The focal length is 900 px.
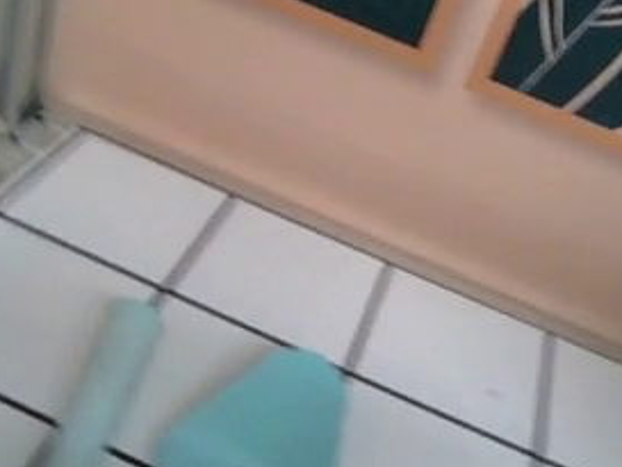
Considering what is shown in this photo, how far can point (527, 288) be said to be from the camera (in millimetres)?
556

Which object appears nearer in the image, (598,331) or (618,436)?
(618,436)

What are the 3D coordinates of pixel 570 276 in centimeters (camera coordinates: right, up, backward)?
(15.6, -2.5, -54.3)

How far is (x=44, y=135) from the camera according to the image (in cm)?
54.3

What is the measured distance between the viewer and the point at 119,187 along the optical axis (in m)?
0.509

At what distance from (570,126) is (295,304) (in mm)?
182

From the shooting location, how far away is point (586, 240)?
528 mm

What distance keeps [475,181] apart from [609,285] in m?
0.102

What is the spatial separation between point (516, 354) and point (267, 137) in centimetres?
19.5

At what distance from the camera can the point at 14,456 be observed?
356 millimetres

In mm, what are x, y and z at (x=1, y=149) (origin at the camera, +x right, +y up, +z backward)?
(-182, 50, -527)

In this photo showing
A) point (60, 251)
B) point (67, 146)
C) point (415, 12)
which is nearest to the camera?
point (60, 251)

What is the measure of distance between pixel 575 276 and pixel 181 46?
27.4cm

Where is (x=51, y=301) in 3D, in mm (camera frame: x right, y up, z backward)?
(-122, -32, -426)

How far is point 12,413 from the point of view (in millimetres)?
372

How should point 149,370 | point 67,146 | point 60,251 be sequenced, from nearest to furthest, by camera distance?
point 149,370 → point 60,251 → point 67,146

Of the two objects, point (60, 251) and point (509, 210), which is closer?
point (60, 251)

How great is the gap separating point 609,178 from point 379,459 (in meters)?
0.212

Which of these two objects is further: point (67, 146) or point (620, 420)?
point (67, 146)

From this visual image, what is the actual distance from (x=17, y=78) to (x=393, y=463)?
0.333 meters

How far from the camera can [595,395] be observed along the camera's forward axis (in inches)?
19.31

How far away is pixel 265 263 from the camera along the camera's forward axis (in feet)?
1.626

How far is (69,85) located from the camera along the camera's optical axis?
0.577 m
